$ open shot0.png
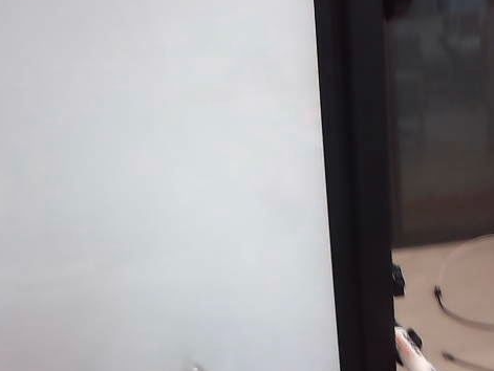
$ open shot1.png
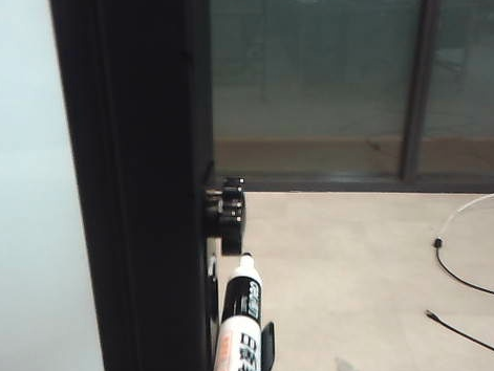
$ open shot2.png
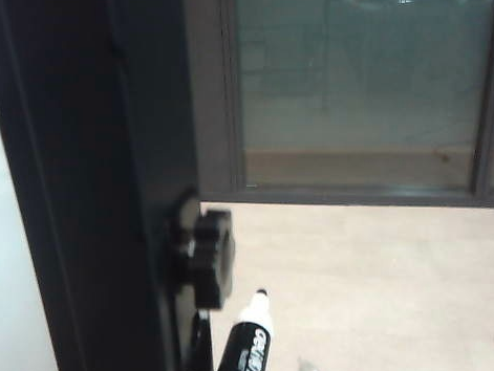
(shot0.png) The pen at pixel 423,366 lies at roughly 30.6 cm from the camera.
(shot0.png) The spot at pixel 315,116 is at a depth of 30.6 cm.
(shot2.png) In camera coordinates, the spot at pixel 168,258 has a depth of 10.2 cm.
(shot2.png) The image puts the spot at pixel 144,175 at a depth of 9.0 cm.
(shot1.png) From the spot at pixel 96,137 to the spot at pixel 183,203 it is 2.8 cm.
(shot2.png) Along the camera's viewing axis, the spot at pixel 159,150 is 9.7 cm out.
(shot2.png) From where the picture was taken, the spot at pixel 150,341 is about 10.3 cm away.
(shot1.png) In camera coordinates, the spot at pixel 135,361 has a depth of 14.7 cm.
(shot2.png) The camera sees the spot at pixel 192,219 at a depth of 11.5 cm.
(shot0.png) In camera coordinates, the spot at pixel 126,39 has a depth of 29.1 cm.
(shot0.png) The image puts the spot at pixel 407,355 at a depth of 32.3 cm.
